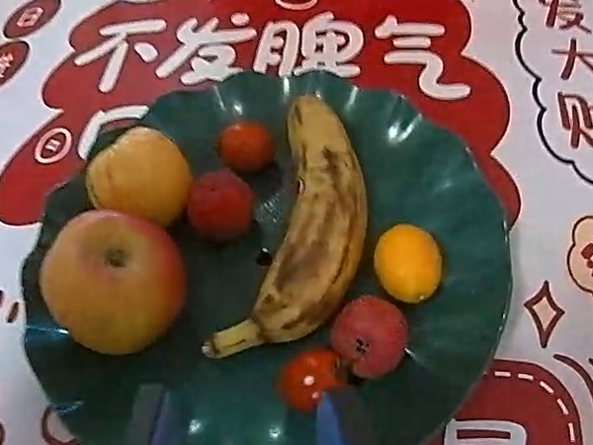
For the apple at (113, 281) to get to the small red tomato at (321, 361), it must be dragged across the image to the right.
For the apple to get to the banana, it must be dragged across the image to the right.
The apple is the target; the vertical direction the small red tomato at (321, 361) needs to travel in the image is up.
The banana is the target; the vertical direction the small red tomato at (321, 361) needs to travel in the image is up.
